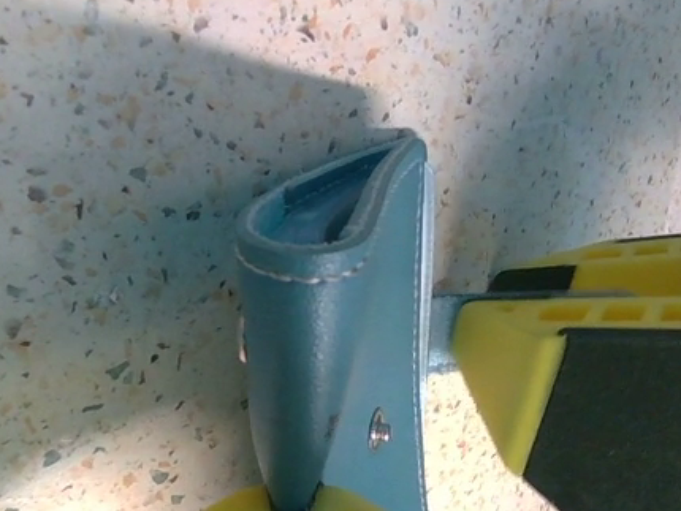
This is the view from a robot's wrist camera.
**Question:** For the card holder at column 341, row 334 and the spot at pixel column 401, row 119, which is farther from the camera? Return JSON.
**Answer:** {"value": "spot at pixel column 401, row 119"}

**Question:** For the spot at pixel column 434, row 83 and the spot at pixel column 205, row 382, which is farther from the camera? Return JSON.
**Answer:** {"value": "spot at pixel column 434, row 83"}

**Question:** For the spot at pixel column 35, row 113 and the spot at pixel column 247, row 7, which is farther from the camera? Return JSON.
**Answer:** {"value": "spot at pixel column 247, row 7"}

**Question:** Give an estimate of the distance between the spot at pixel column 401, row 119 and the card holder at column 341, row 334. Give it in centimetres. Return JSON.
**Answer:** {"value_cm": 7.5}

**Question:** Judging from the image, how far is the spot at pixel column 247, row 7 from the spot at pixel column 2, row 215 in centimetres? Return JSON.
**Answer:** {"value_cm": 5.3}

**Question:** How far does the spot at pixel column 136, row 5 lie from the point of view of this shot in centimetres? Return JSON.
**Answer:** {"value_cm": 9.2}

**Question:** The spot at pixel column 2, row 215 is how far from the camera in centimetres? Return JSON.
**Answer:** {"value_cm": 8.4}

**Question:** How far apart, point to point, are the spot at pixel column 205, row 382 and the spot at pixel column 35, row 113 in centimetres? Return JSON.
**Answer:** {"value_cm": 5.7}

